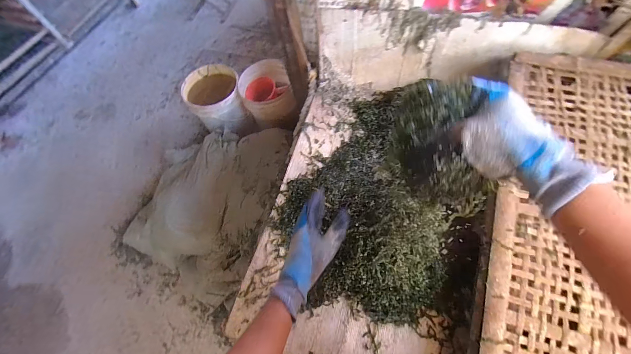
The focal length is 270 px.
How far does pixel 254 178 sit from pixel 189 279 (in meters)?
0.600

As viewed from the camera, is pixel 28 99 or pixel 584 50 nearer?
pixel 584 50

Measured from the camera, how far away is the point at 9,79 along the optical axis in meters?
1.911

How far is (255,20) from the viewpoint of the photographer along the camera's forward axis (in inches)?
92.66

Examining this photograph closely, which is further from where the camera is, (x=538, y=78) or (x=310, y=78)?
(x=310, y=78)

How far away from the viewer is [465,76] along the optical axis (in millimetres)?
783

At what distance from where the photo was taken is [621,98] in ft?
1.882

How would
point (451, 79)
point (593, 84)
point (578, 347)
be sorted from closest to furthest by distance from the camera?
point (578, 347) < point (593, 84) < point (451, 79)

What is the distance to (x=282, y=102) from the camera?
148.6 centimetres

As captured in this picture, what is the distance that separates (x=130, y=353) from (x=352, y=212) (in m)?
1.276

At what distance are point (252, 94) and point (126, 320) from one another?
1270 mm

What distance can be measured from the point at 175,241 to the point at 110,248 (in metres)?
0.565

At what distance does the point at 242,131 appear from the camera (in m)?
1.694

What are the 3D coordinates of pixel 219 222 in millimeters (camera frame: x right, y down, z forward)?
(-397, 188, 1132)

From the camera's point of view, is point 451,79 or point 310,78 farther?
point 310,78

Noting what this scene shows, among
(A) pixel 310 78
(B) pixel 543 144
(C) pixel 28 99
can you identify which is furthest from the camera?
(C) pixel 28 99

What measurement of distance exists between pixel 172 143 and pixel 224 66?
0.572 metres

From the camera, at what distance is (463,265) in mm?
604

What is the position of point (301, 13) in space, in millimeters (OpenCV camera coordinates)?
(-41, -461, 771)

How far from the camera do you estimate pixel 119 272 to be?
1374mm

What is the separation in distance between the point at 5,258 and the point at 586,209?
2234mm

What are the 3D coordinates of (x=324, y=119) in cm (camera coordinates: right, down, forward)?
(2.9, -17.7, 84.4)

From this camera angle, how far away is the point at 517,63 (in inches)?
24.65
